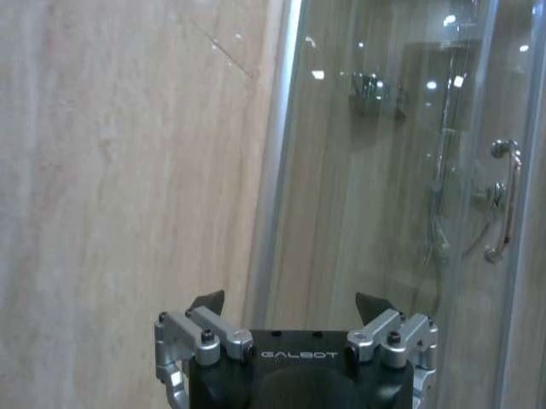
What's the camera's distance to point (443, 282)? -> 48.2 cm.
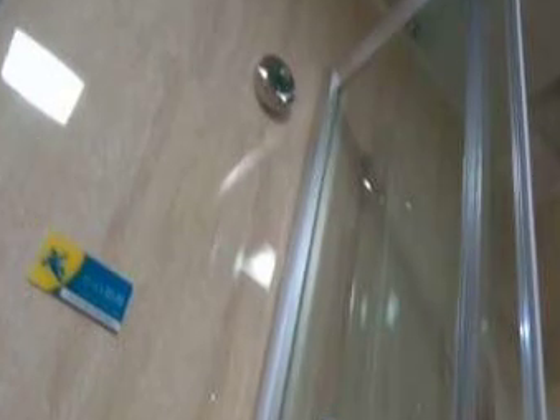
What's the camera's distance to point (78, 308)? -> 75.6 cm.
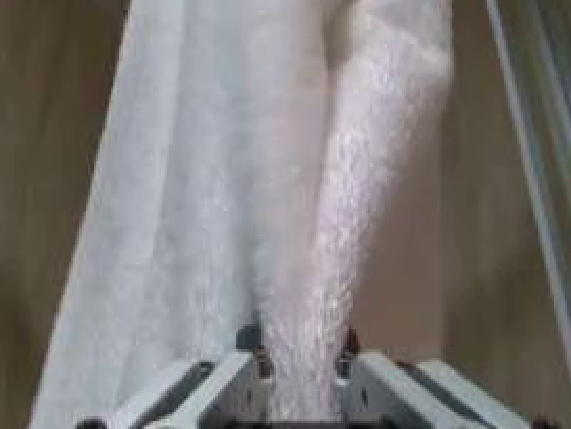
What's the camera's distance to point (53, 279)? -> 114.3 cm.
